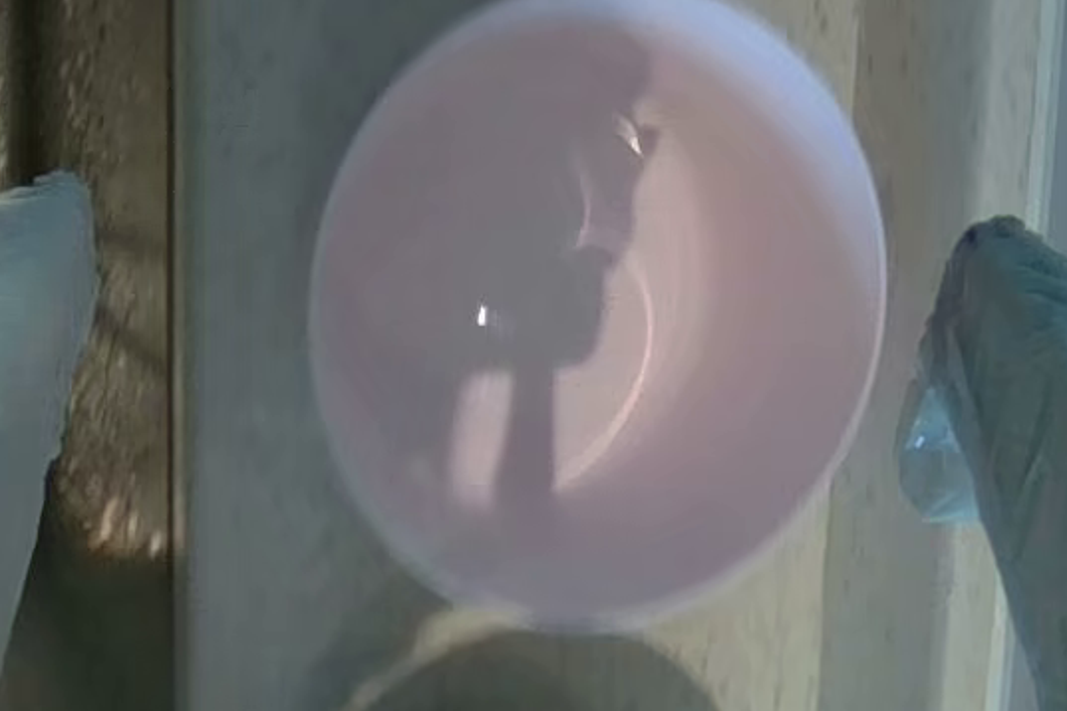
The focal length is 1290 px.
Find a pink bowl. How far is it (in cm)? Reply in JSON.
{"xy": [599, 298], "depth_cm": 29.6}
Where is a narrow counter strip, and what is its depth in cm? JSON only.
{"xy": [259, 90], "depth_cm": 26.5}
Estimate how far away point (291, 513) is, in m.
0.277
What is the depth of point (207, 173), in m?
0.264
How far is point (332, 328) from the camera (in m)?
0.276
